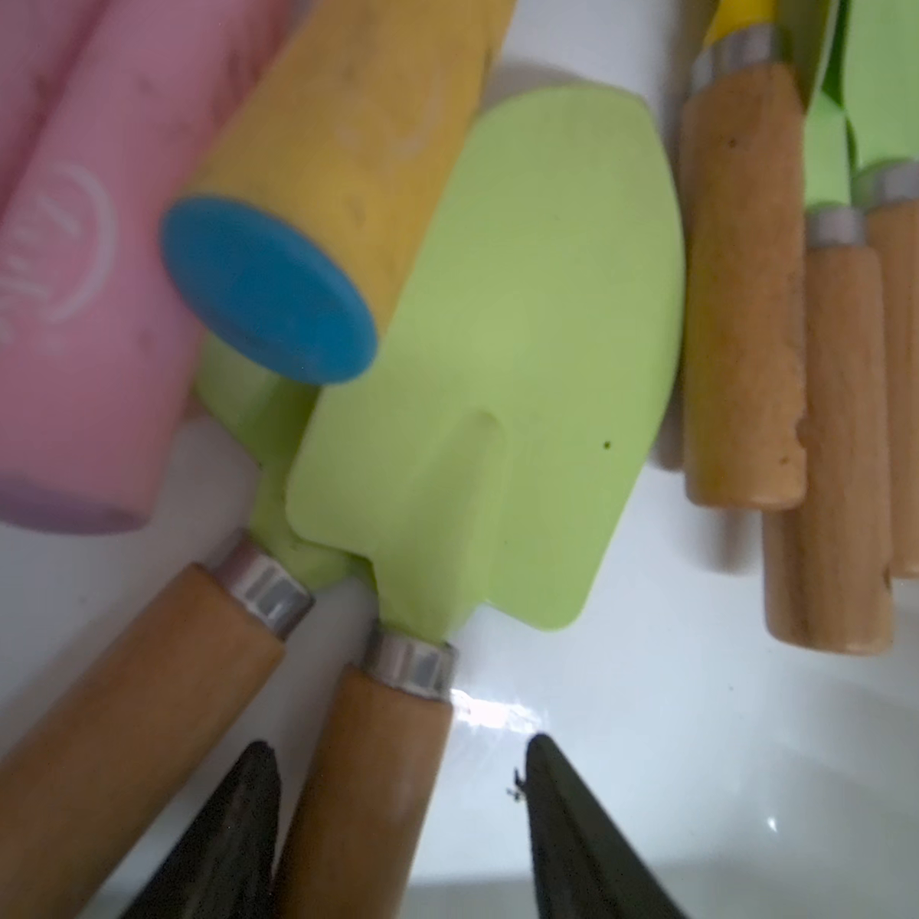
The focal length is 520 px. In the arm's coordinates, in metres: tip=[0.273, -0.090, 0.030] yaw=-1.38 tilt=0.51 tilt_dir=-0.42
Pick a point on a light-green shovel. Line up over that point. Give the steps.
Light-green shovel: at (484, 383)
Where the gripper would land: (402, 761)
Gap right in the picture ≈ 0.012 m
Gap up in the picture ≈ 0.065 m
Picture right, in the arm's axes = (cos(yaw), sin(yaw)) = (cos(-1.38), sin(-1.38)) = (0.190, -0.982)
Picture up, in the arm's axes = (-sin(yaw), cos(yaw)) = (0.982, 0.190)
Move = gap right × picture right + gap up × picture up = 0.012 × (0.190, -0.982) + 0.065 × (0.982, 0.190) = (0.066, 0.001) m
Goal = tip + move = (0.273, -0.090) + (0.066, 0.001) = (0.339, -0.089) m
Distance to move = √(0.066² + 0.001²) = 0.066 m
Lined up to begin with (within 0.02 m)? 0.066 ≥ 0.02, so no
